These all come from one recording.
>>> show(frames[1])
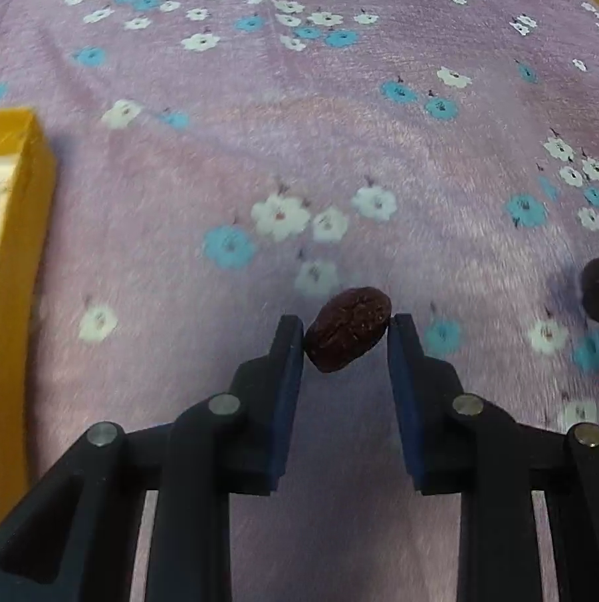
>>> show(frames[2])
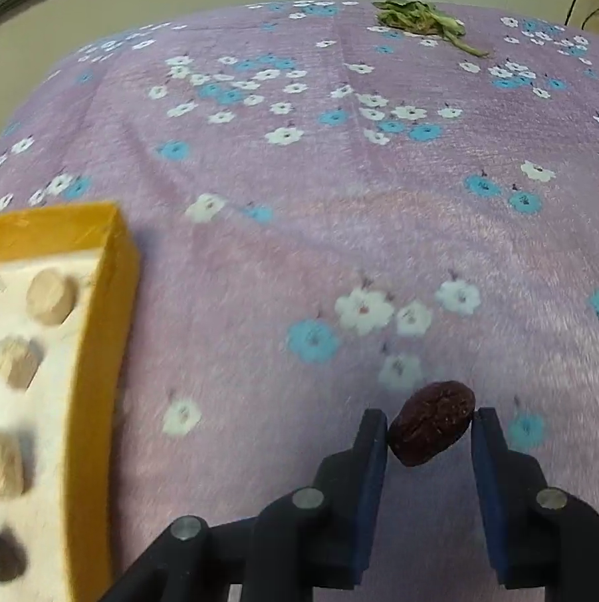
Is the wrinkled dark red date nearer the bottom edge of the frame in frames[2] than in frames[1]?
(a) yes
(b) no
a
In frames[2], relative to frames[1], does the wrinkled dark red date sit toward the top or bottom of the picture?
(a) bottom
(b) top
a
